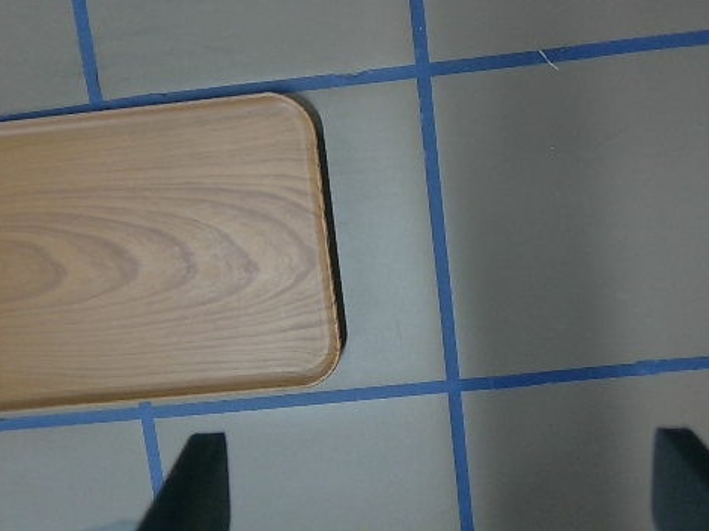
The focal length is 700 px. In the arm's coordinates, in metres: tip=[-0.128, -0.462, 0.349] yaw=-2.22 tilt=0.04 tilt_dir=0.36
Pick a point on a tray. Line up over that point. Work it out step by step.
Tray: at (122, 254)
Spot straight below the gripper: (420, 231)
Error right in the image ≈ -0.227 m
Error up in the image ≈ -0.014 m
Image right, in the arm's axes = (cos(yaw), sin(yaw)) = (cos(-2.22), sin(-2.22)) = (-0.605, -0.797)
Image up, in the arm's axes = (-sin(yaw), cos(yaw)) = (0.797, -0.605)
Move = error right · image right + error up · image up = -0.227 · (-0.605, -0.797) + (-0.014) · (0.797, -0.605) = (0.126, 0.189) m
New position = tip + move = (-0.128, -0.462) + (0.126, 0.189) = (-0.002, -0.273) m
Distance to move = √(0.126² + 0.189²) = 0.227 m
Lined up to begin with (within 0.02 m)? 0.227 ≥ 0.02, so no
